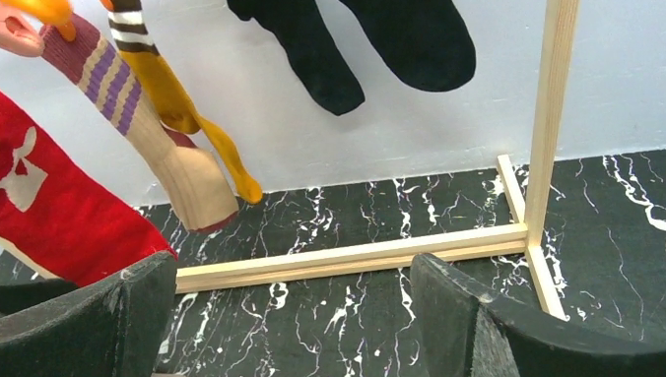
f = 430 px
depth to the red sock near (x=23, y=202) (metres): 0.290
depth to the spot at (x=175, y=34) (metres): 0.505
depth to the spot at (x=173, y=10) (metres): 0.484
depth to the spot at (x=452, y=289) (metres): 0.107
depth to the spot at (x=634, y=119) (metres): 0.520
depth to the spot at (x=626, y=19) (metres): 0.445
